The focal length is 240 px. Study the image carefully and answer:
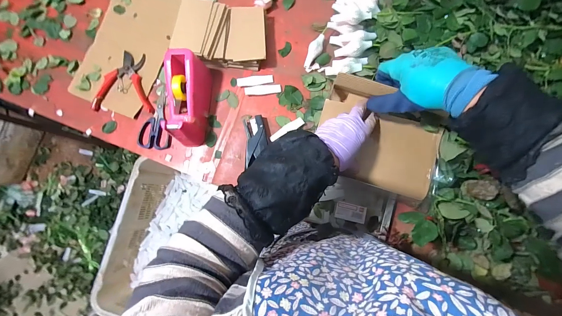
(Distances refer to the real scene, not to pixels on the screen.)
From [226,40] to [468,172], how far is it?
1.906ft

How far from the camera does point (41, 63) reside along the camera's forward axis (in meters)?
0.657

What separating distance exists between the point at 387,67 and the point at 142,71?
59.2cm

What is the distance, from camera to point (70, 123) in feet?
2.050

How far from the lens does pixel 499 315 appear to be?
18.7 centimetres

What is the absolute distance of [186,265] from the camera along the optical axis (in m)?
0.248

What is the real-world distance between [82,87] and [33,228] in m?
1.253

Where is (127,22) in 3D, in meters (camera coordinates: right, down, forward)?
(-0.405, -0.358, 0.641)

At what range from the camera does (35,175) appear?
1.436 metres

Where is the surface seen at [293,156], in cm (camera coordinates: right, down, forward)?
(1.6, -0.2, 31.0)

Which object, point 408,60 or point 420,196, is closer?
point 408,60

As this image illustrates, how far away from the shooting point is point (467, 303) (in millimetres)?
196

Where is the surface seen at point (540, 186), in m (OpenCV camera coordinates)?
(0.277, 0.030, 0.259)

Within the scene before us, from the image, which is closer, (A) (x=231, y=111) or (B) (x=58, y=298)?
(A) (x=231, y=111)

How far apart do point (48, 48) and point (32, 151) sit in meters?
1.138

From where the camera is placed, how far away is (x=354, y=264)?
0.297 metres

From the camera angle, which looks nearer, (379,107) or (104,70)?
(379,107)

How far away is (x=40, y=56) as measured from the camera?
0.663 meters

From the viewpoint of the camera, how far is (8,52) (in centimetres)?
66.6

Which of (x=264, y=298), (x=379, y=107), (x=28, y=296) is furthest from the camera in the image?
(x=28, y=296)

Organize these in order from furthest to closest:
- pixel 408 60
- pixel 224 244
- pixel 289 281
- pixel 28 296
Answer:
pixel 28 296, pixel 408 60, pixel 224 244, pixel 289 281

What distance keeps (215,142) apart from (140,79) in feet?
0.861

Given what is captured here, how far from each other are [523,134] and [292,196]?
0.252 metres
